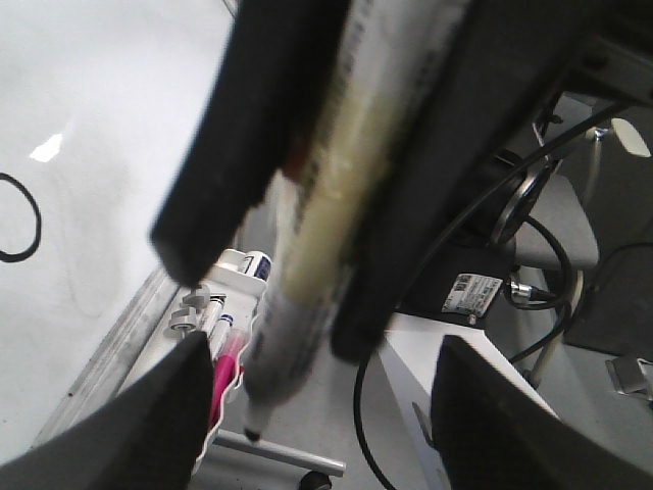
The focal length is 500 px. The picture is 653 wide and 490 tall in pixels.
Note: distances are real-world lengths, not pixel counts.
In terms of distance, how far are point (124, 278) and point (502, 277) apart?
31.2cm

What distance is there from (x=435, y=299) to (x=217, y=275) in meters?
0.23

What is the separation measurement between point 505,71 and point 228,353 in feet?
1.44

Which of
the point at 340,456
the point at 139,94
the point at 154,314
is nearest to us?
the point at 154,314

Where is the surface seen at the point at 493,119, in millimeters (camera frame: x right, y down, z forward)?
(23, -15, 70)

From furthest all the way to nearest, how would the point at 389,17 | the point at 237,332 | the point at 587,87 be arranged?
the point at 237,332
the point at 587,87
the point at 389,17

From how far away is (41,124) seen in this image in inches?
10.58

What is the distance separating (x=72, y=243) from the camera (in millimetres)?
264

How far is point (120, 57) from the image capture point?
0.34 meters

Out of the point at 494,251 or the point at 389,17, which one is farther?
the point at 494,251

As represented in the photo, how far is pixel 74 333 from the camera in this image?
24.8 centimetres

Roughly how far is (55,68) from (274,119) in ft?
0.89

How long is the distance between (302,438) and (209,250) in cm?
119.8

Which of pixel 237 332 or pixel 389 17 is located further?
pixel 237 332

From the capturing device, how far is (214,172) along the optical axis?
72 millimetres

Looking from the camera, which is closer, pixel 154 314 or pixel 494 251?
pixel 154 314

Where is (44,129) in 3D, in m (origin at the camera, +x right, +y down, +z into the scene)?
(-0.150, -0.051, 0.270)

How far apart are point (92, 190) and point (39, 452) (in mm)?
243

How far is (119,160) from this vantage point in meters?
0.31

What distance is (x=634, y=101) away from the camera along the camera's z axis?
0.11 meters

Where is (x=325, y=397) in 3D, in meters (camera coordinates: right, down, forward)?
(-0.003, 0.432, 1.260)

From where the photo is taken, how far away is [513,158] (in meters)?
0.38

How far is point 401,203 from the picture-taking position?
2.81 inches
